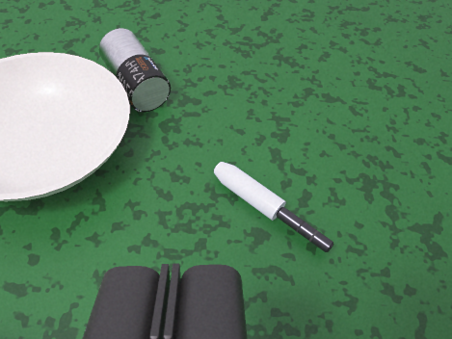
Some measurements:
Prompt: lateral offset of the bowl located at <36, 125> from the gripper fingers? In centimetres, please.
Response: left 9.1 cm

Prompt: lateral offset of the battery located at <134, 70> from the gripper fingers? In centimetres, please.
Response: left 3.5 cm

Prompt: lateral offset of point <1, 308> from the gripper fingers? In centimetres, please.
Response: left 8.1 cm

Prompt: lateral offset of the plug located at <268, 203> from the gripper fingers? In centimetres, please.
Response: right 3.6 cm

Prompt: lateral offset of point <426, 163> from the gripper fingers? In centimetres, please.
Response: right 13.0 cm

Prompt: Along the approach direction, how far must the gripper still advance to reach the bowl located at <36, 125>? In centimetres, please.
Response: 15.0 cm

